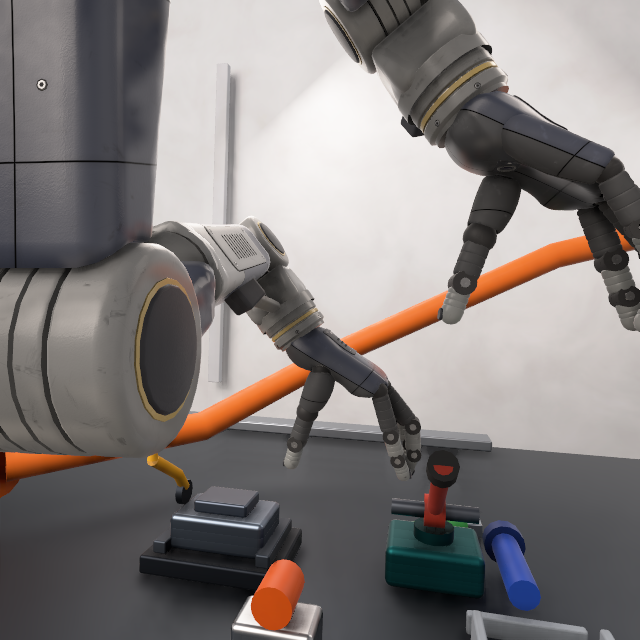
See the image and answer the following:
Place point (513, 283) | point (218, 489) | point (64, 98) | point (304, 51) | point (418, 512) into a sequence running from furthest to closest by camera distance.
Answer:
1. point (304, 51)
2. point (513, 283)
3. point (218, 489)
4. point (418, 512)
5. point (64, 98)

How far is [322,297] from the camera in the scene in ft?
7.68

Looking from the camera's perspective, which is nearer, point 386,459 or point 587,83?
point 386,459

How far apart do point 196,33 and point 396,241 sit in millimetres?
1538

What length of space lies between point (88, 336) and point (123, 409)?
0.03m

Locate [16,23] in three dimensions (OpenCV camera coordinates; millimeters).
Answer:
(-109, -106, 167)

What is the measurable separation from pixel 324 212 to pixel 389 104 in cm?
60.3

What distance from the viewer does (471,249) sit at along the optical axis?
1.044ft

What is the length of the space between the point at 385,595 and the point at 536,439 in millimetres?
1796

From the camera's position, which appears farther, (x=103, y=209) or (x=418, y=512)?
(x=418, y=512)

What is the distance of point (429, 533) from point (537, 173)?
0.52m

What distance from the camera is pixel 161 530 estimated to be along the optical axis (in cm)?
77.3

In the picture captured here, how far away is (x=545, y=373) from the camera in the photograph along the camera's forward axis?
7.022ft

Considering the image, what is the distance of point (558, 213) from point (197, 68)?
195.7cm

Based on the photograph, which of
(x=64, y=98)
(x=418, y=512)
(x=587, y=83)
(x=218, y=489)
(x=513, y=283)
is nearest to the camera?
(x=64, y=98)

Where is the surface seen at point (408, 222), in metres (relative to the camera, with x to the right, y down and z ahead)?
(0.428, -0.471, 2.255)

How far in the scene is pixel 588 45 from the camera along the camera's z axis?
2.09 meters

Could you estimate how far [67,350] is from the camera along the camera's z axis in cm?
15.8

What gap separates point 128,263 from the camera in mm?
173

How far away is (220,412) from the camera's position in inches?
38.79

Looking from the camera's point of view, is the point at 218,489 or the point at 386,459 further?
the point at 386,459

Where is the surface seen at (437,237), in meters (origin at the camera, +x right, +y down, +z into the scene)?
(0.561, -0.394, 2.229)

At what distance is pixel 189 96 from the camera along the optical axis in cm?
247.4
